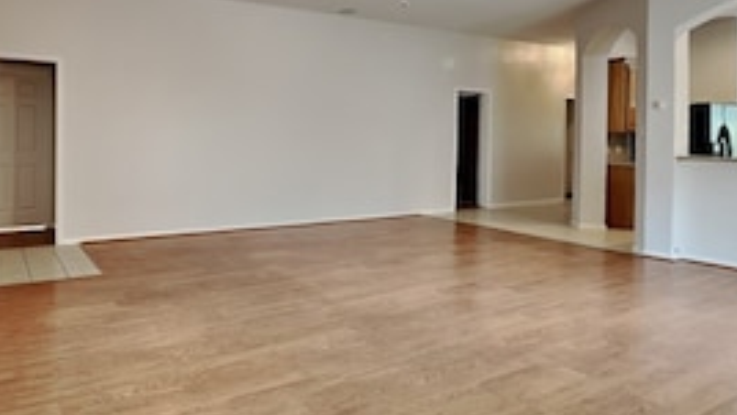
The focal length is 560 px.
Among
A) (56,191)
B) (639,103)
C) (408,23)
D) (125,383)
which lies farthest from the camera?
(408,23)

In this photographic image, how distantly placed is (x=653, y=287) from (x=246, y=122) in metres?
3.89

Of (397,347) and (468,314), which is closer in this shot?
(397,347)

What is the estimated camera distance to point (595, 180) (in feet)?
26.4

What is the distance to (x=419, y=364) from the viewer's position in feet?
10.2

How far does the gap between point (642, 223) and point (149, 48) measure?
5159mm

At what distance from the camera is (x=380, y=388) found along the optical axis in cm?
278

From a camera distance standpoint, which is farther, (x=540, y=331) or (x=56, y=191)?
(x=56, y=191)

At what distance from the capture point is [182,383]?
253 cm

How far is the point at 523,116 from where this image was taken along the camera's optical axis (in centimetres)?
976

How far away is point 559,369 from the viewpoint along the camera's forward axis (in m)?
3.28

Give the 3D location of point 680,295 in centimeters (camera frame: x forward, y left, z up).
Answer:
(507, -200, -56)

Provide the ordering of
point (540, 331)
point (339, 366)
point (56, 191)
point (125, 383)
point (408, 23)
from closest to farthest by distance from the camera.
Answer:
point (125, 383), point (339, 366), point (540, 331), point (56, 191), point (408, 23)

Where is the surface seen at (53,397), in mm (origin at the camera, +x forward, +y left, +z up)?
(2214, 1372, -831)

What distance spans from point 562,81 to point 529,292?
648cm

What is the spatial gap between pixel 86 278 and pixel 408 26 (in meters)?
5.61

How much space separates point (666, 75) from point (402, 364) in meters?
4.50

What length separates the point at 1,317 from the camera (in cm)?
298

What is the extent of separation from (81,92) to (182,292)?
252cm

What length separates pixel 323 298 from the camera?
4.09m

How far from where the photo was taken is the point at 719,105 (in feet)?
27.9

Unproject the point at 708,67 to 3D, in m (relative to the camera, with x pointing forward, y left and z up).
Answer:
(8.37, -3.77, 1.82)

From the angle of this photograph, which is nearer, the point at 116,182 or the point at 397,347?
the point at 397,347
